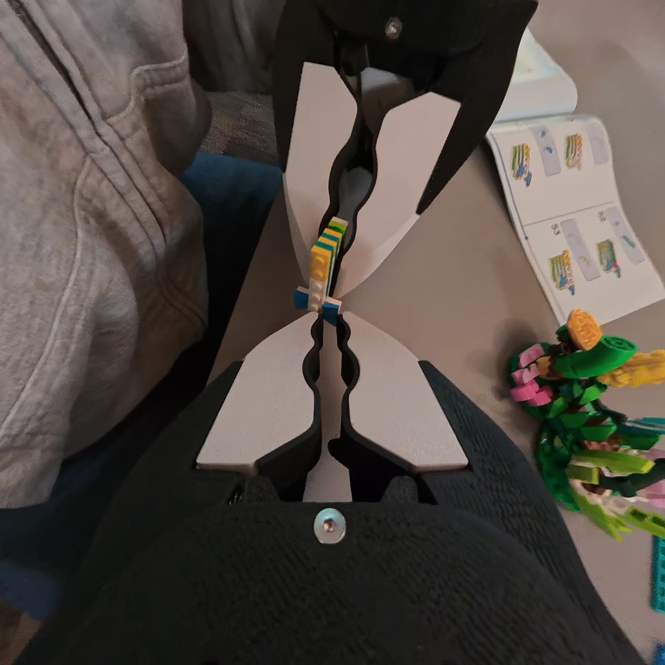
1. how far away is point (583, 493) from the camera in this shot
15.6cm.
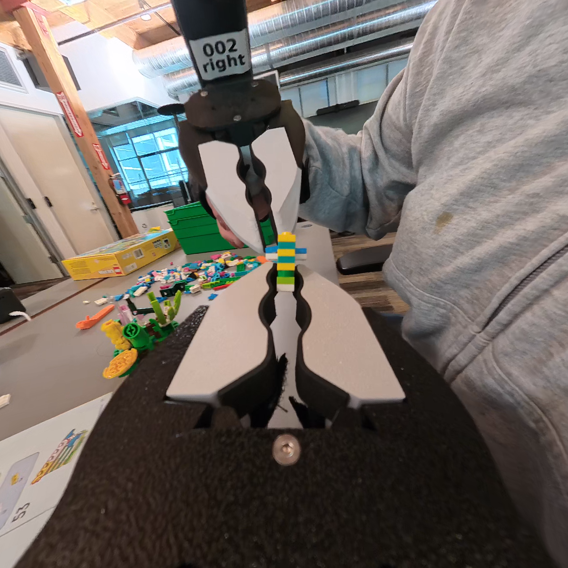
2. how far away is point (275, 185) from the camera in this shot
15.1cm.
